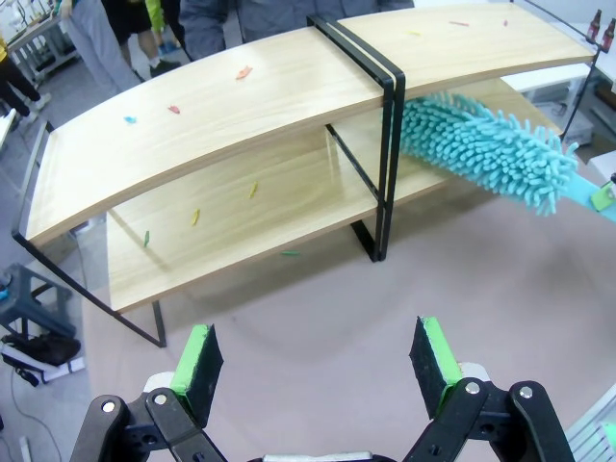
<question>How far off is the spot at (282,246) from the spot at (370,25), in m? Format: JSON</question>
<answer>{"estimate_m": 0.325}</answer>
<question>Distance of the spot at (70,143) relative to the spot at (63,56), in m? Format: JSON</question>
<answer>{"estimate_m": 4.129}</answer>
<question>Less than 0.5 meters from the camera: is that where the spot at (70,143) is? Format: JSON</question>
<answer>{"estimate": true}</answer>
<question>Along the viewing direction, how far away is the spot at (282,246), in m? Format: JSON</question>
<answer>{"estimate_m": 0.458}</answer>
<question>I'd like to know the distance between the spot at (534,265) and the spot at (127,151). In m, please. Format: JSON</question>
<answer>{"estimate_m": 0.670}</answer>
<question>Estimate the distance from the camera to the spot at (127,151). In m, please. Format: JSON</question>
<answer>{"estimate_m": 0.324}</answer>
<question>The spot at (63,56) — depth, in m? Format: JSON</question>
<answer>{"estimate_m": 2.948}</answer>
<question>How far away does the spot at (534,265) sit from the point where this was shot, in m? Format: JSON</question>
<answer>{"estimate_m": 0.557}</answer>
